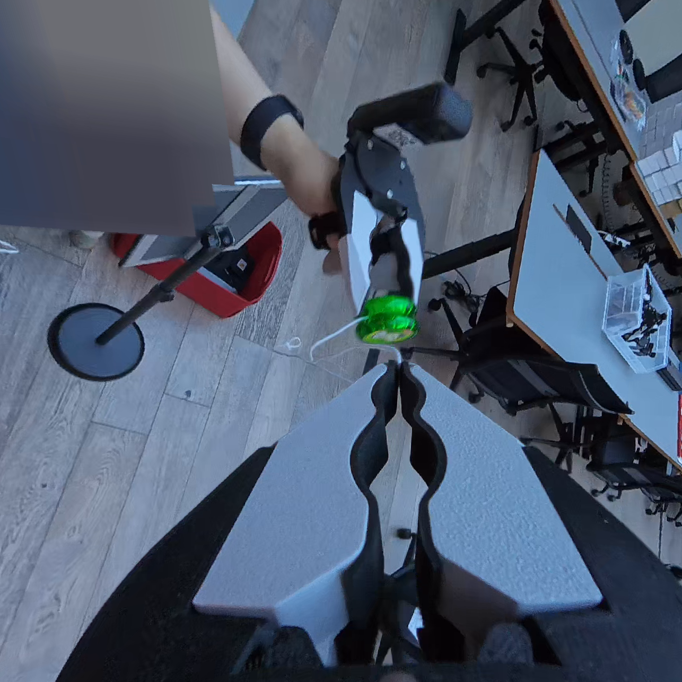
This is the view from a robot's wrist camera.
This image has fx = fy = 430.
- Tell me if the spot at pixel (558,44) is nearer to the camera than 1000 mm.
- no
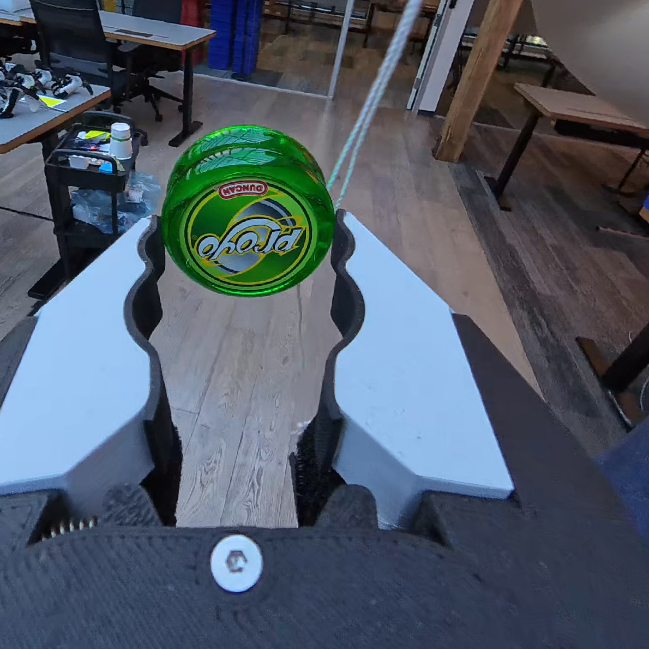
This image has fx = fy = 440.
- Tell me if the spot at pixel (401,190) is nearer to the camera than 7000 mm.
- yes
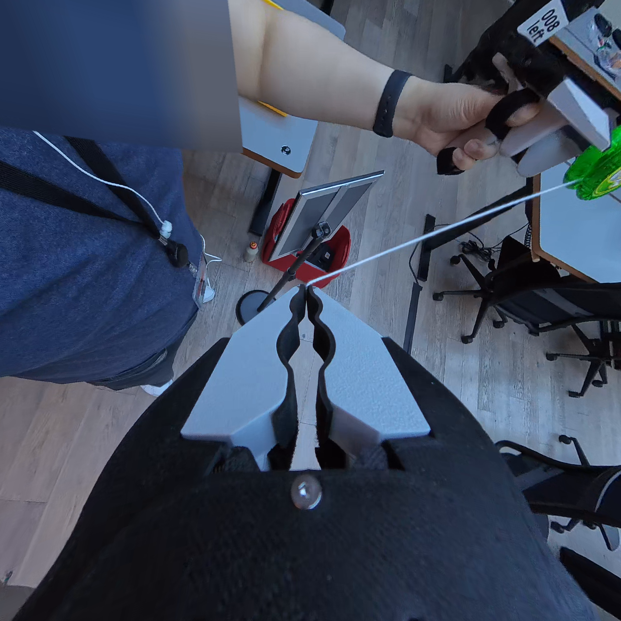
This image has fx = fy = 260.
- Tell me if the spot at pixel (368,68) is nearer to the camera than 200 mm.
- no
